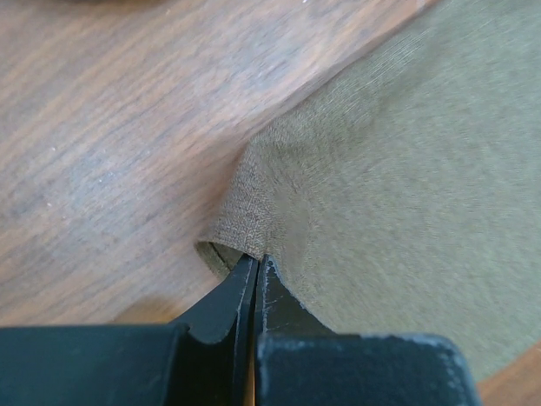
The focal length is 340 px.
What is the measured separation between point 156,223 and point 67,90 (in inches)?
3.09

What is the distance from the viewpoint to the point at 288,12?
177 mm

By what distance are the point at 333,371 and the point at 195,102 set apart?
0.168 meters

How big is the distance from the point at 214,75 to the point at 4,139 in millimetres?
107

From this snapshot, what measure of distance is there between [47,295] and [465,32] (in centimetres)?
27.7

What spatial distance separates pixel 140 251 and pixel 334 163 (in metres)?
0.120

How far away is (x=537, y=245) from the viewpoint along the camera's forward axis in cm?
22.8

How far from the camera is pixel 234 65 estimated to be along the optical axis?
17.8 cm

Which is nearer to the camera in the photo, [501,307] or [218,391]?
[218,391]

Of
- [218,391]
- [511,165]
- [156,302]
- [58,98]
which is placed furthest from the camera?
[511,165]

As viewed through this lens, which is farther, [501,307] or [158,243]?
[501,307]

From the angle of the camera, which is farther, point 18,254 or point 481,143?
point 481,143

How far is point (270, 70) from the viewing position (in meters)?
0.181

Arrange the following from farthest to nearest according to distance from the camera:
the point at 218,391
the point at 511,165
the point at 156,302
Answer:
the point at 511,165 > the point at 156,302 > the point at 218,391

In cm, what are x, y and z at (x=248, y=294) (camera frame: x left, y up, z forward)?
(0.6, -2.6, 9.7)

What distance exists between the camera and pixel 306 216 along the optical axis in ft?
0.644

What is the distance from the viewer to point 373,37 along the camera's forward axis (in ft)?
0.612

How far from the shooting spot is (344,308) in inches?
8.28

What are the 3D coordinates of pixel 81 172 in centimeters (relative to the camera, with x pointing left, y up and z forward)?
(9.7, 1.6, 17.5)

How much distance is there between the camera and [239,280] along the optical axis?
10.8 centimetres

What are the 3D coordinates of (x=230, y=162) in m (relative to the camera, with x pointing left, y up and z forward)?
(0.022, 0.022, 0.186)

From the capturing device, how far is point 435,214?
0.694ft

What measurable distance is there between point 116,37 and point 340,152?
0.426 ft
